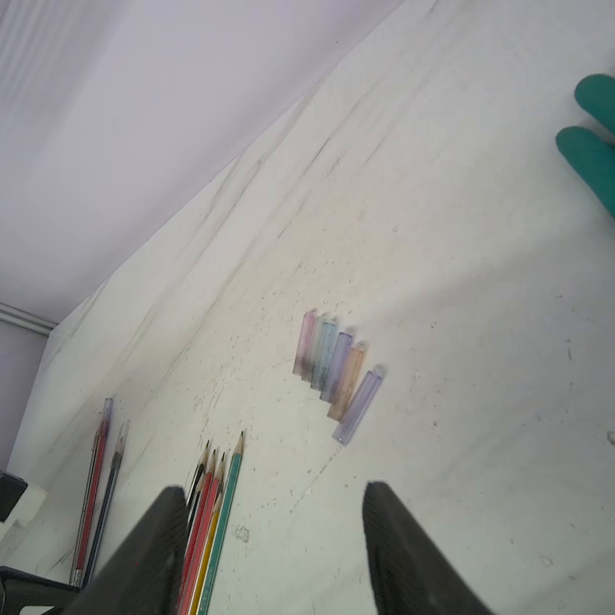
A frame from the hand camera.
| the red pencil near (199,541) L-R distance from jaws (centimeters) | 5.7 to the left |
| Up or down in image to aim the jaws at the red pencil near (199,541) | down |
